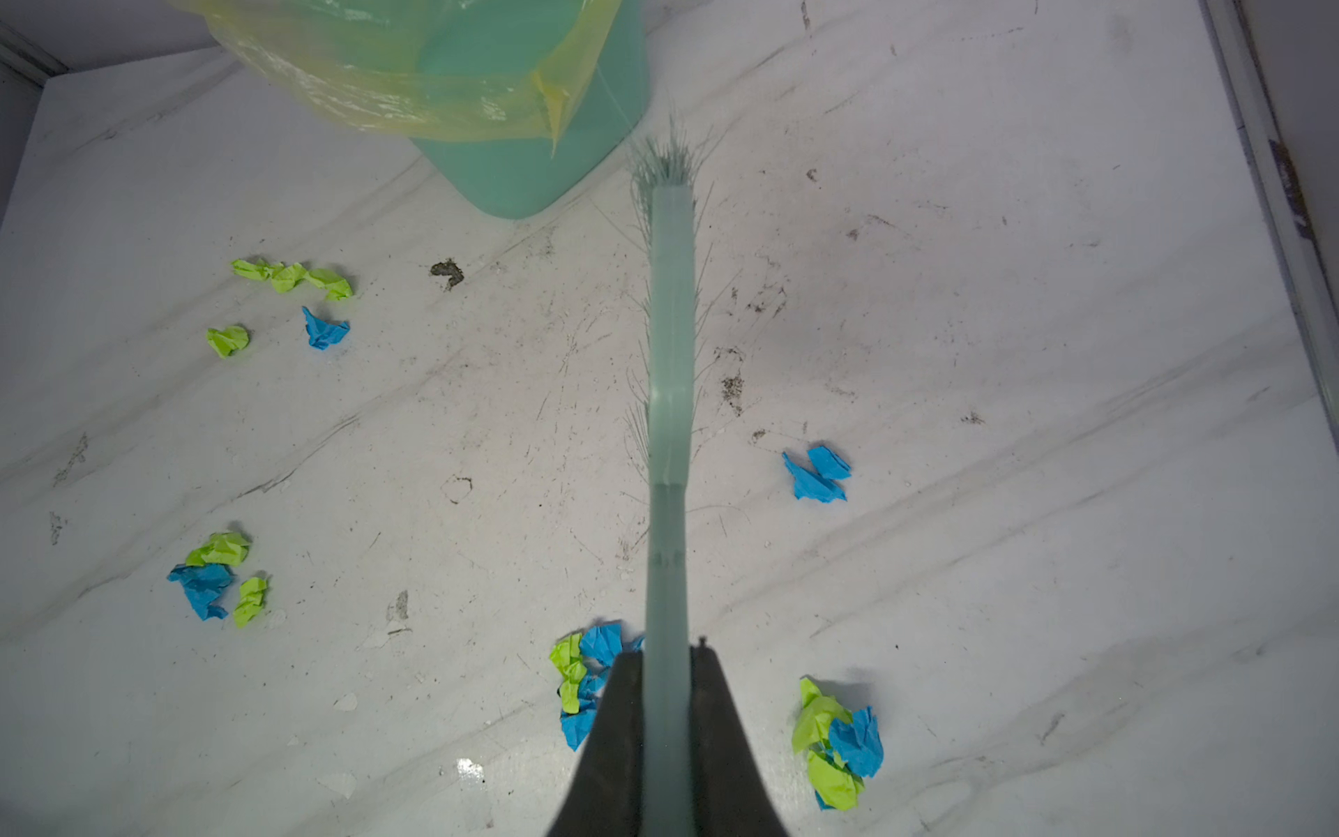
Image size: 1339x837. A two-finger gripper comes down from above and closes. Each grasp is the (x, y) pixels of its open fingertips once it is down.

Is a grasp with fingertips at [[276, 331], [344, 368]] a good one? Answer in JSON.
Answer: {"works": false, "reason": "slips"}

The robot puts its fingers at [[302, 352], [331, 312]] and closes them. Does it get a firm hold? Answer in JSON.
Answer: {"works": true}

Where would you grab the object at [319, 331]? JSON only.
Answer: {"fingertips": [[294, 306], [356, 349]]}

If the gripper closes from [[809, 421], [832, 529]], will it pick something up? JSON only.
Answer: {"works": true}

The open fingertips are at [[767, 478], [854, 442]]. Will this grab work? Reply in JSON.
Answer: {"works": true}

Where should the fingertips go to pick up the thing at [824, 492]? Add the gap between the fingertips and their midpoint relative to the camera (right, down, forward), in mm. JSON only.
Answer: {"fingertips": [[813, 425], [822, 525]], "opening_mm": 62, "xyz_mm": [104, 43, 312]}

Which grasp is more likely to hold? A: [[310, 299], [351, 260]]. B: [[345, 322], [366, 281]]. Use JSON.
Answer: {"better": "A", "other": "misses"}

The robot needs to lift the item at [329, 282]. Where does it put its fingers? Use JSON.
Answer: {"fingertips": [[319, 301], [349, 269]]}

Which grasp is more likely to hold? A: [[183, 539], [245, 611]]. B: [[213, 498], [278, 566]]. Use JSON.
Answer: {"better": "A", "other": "slips"}

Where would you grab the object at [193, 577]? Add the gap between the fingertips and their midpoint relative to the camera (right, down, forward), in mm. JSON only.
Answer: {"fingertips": [[213, 634], [228, 518]], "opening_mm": 80, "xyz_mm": [-339, 122, 362]}

